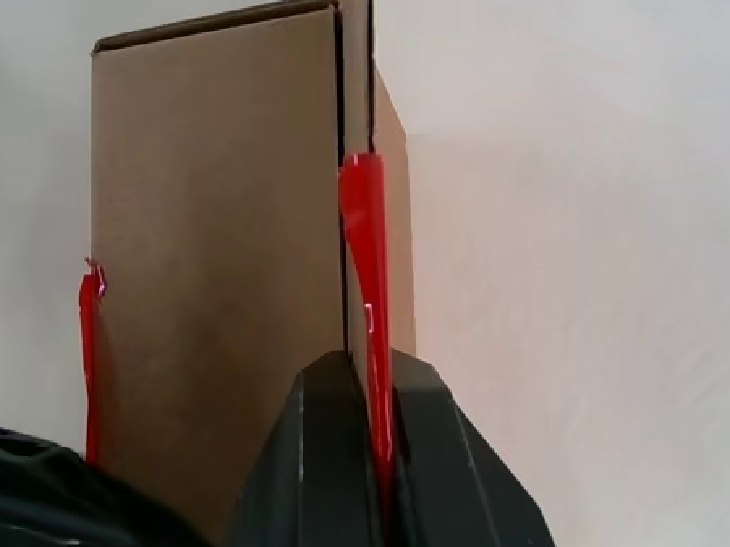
[request] Compute the depth of pixel (x=455, y=476) in camera coordinates. Give it in mm.
[reply] 63 millimetres
[request] Length of the straight line joining pixel (x=201, y=531) and pixel (x=225, y=73) (mm)?
[reply] 85 millimetres
[request] Say how much deeper pixel (x=225, y=73) sits than pixel (x=381, y=379). Give it in mm.
[reply] 52 millimetres
[request] Can you tell if pixel (x=526, y=161) is closer to the camera than pixel (x=266, y=91)? Answer yes or no.
[reply] no
[request] What's the camera depth reading for pixel (x=201, y=531) (mm)?
[reply] 112 millimetres
[request] distance from camera to pixel (x=615, y=303) (mm)?
[reply] 203 millimetres
[request] Estimate, in the real 3D scene, the distance from pixel (x=455, y=476) to pixel (x=615, y=303). Give it in mm.
[reply] 156 millimetres
